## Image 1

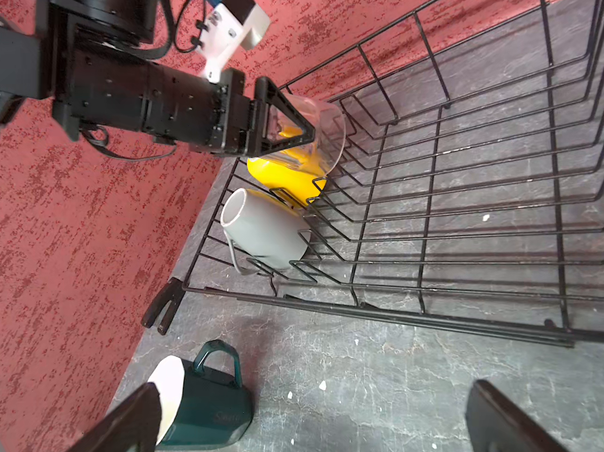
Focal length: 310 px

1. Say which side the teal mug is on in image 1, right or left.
left
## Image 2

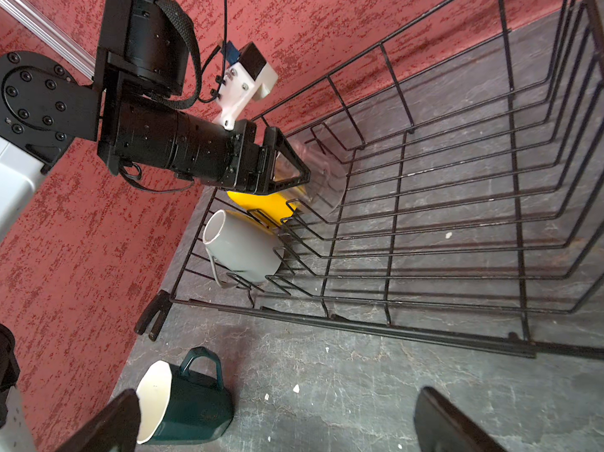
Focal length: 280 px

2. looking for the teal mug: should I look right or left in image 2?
left
